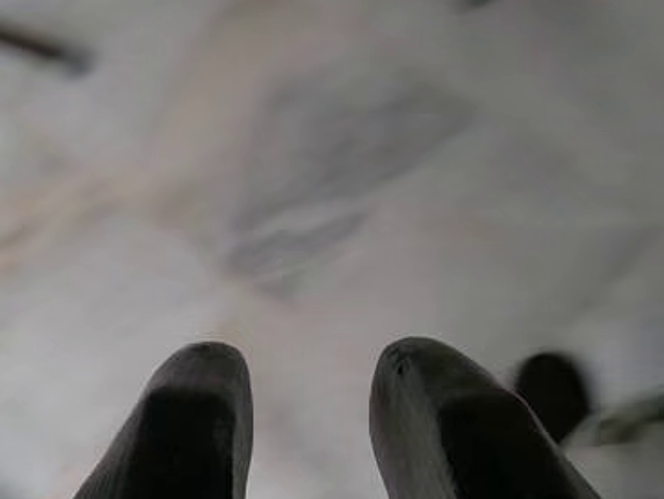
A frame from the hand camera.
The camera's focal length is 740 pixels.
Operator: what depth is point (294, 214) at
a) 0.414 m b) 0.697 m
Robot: b
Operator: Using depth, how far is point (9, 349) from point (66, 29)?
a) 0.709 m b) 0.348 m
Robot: b
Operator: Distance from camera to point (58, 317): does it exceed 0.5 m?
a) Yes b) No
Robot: a
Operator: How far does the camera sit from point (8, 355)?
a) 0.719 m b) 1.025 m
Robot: a
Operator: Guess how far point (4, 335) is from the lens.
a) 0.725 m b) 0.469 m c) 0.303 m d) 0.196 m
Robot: a
